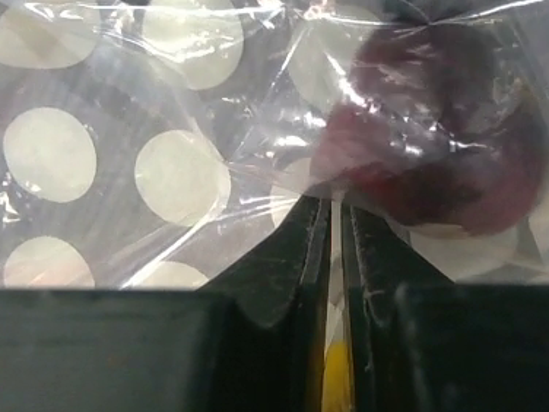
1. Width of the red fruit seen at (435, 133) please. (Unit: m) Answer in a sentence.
In reality, the red fruit seen at (435, 133) is 0.055 meters wide.
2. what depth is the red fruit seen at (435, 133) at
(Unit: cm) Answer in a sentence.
The red fruit seen at (435, 133) sits 13.1 centimeters from the camera.
